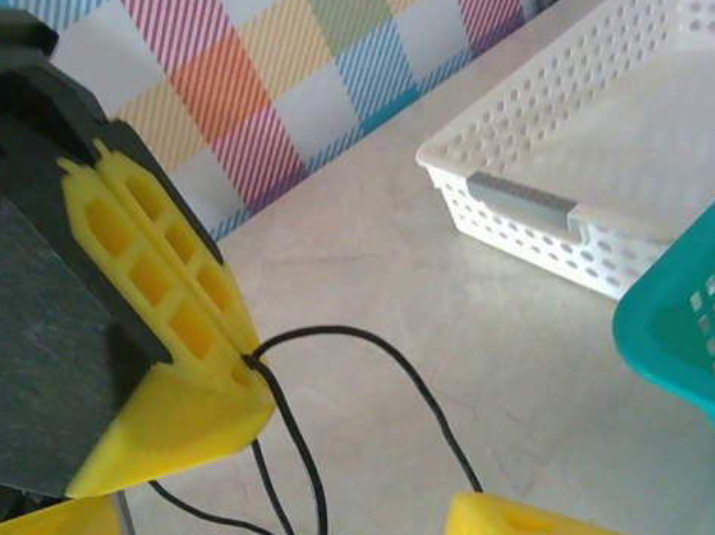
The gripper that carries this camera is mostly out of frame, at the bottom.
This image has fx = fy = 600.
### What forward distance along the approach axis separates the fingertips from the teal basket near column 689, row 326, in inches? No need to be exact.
6 inches.

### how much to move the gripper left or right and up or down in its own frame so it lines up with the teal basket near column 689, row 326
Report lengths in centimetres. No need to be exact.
18 centimetres right, 5 centimetres down.

